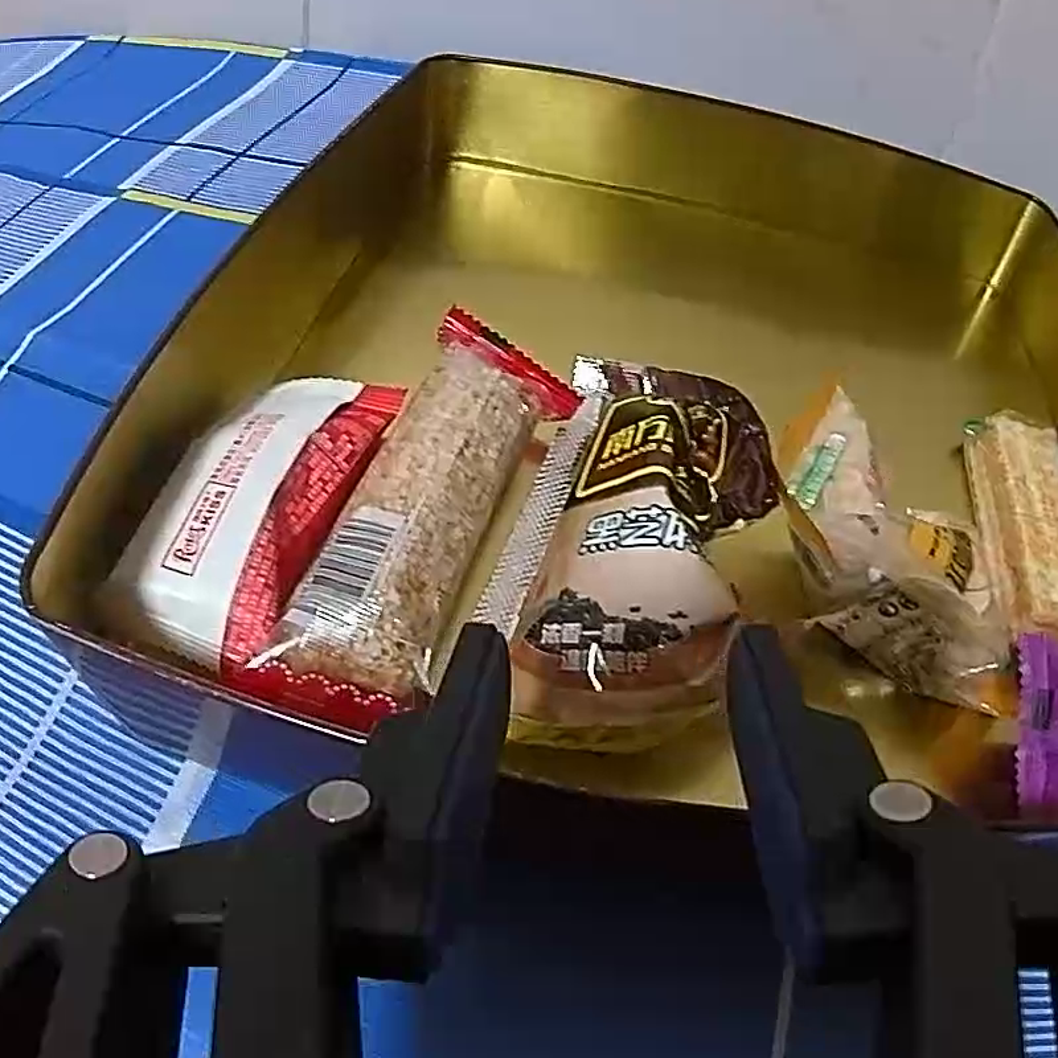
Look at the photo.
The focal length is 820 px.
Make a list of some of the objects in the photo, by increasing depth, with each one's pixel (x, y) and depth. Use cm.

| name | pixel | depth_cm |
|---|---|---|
| clear plastic snack packet | [368, 614] | 15.1 |
| red white snack packet | [205, 579] | 15.6 |
| brown packaged snack | [624, 624] | 15.8 |
| clear plastic snack packet | [907, 593] | 17.4 |

